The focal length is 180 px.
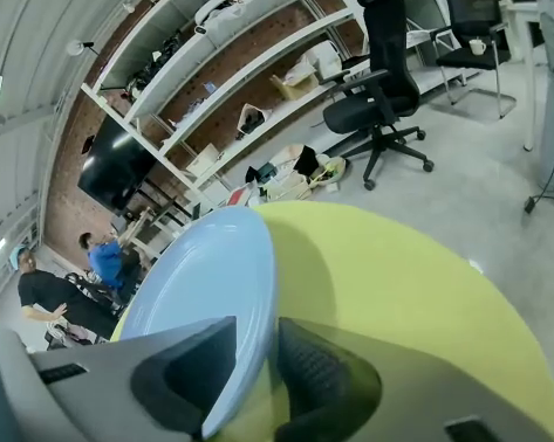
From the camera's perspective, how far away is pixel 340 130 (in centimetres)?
94.3

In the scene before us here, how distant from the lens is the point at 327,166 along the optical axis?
1345mm

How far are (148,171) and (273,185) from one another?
1289mm

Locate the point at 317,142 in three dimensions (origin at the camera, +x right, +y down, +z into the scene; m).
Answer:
(0.400, -0.760, 1.636)

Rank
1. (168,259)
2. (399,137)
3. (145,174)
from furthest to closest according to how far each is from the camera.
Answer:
(145,174), (399,137), (168,259)

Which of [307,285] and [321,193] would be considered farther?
[321,193]

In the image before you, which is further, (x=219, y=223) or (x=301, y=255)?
(x=219, y=223)

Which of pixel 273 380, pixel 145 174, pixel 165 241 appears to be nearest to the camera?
pixel 273 380

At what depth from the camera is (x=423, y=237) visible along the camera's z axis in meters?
0.096

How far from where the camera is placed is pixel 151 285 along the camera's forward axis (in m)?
0.215

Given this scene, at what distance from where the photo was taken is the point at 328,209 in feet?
0.522

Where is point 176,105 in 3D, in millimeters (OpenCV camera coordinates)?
(-1052, -1271, 1562)

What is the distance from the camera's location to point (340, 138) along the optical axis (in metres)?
1.489

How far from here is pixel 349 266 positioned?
11.2 cm

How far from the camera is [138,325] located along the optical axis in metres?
0.174

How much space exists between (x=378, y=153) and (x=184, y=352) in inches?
51.68

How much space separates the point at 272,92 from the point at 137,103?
1256mm

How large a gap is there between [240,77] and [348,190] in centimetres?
108.3

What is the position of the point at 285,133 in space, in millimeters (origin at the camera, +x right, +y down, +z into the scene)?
(102, -977, 1896)

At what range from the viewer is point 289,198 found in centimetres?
140.4

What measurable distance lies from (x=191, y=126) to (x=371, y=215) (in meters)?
2.071

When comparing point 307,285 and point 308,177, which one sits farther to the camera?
point 308,177

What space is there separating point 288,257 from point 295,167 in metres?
1.413
